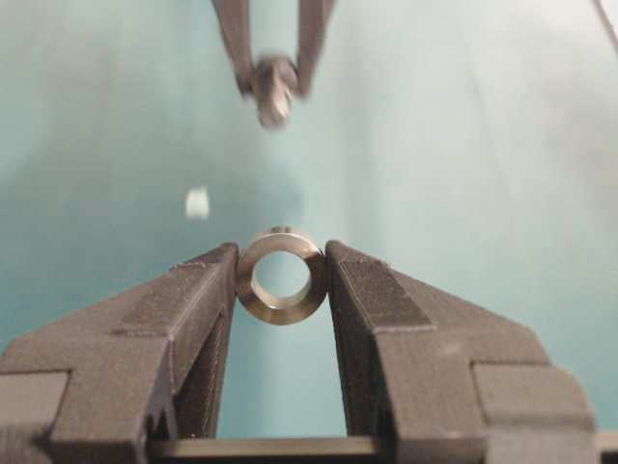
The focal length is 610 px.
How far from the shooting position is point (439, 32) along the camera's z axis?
0.446 m

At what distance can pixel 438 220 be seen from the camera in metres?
0.342

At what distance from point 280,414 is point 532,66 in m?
0.315

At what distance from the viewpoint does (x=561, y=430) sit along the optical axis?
6.8 cm

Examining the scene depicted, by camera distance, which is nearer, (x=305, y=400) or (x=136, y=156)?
(x=305, y=400)

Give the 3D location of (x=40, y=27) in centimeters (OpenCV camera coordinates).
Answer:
(-16.3, -12.7, 38.8)

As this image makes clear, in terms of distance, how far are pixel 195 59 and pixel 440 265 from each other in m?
0.202

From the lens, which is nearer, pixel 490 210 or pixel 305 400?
pixel 305 400

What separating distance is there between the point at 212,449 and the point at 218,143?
293mm

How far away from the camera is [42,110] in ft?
1.150

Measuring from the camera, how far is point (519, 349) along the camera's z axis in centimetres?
8.1

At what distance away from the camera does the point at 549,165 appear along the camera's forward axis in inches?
14.99

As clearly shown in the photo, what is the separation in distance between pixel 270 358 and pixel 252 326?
0.018m

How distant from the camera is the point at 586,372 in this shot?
29.8 cm

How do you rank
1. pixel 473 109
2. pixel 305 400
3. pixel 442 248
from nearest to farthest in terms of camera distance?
1. pixel 305 400
2. pixel 442 248
3. pixel 473 109

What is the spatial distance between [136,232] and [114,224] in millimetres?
12

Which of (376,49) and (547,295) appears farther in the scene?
(376,49)

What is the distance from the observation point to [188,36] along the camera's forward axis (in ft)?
1.327

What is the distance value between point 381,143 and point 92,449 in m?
0.322

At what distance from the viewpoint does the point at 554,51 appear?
45.4 centimetres

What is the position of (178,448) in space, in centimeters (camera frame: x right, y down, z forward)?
(-1.4, 2.6, 7.2)

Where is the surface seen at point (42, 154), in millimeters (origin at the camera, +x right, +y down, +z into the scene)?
(-138, -40, 332)

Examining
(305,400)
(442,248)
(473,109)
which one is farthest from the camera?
(473,109)
